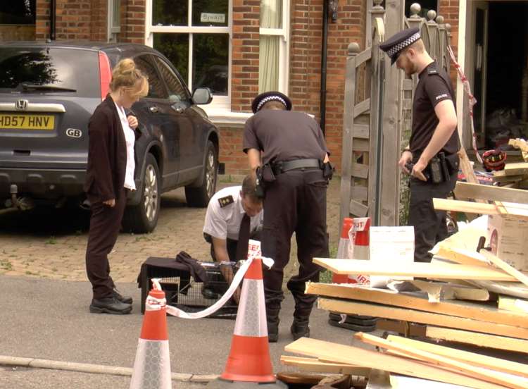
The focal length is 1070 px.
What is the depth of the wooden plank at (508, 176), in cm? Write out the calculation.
Edges: (493, 177), (527, 175)
Physical span ≈ 28.0 cm
Span in the image = √((527 − 493)² + (177 − 175)²) = 34 px
Distance = focal length × physical span ÷ span in the image = 1070 × 28.0 ÷ 34 = 881.2 cm
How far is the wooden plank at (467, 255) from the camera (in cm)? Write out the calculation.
Edges: (436, 252), (492, 265)
Physical span ≈ 31.0 cm
Span in the image = √((492 − 436)² + (265 − 252)²) = 57 px
Distance = focal length × physical span ÷ span in the image = 1070 × 31.0 ÷ 57 = 581.9 cm
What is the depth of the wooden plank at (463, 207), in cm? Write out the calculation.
Edges: (432, 203), (498, 210)
Physical span ≈ 37.0 cm
Span in the image = √((498 − 432)² + (210 − 203)²) = 66 px
Distance = focal length × physical span ÷ span in the image = 1070 × 37.0 ÷ 66 = 599.8 cm
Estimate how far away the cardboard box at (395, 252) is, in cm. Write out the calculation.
Edges: (392, 226), (392, 289)
Physical span ≈ 37.3 cm
Span in the image = 289 − 226 = 63 px
Distance = focal length × physical span ÷ span in the image = 1070 × 37.3 ÷ 63 = 633.5 cm
